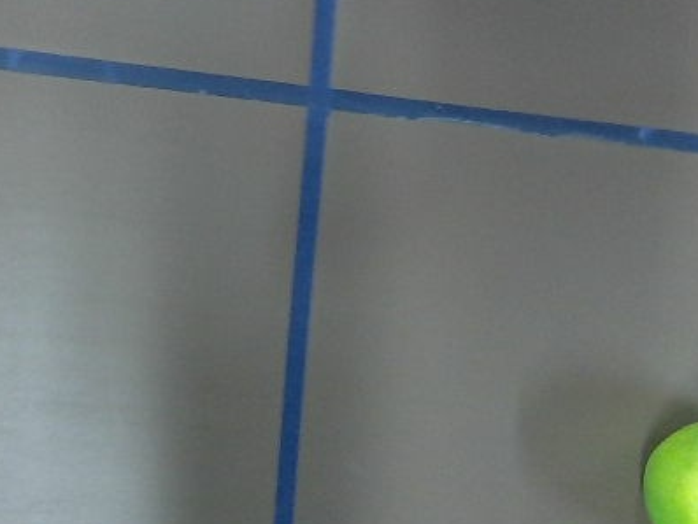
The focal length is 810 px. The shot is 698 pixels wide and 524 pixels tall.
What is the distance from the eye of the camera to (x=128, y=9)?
0.398m

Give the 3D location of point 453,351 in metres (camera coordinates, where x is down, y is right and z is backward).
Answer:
(0.049, 0.056, -0.445)

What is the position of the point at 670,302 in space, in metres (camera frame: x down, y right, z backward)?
(0.023, 0.179, -0.465)

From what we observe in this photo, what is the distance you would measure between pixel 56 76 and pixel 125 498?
8.66 inches

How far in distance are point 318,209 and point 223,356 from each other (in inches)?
3.62

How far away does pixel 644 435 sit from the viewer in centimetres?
47.2

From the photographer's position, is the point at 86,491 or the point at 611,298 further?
the point at 611,298

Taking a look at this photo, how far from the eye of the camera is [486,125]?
436 mm

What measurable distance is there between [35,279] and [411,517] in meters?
0.238

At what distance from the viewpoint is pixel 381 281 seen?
434 millimetres

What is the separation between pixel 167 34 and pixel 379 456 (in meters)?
0.248

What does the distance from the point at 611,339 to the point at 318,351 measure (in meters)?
0.165

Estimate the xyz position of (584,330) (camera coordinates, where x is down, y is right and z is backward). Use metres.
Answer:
(0.038, 0.130, -0.458)

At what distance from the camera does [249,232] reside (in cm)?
42.0

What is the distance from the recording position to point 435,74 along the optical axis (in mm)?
429

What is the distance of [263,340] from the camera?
42.6 cm

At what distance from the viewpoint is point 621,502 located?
1.552 feet

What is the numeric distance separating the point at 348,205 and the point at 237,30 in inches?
4.14

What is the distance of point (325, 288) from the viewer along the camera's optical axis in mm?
430

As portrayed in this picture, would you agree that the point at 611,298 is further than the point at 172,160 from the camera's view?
Yes

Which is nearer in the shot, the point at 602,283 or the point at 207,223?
the point at 207,223
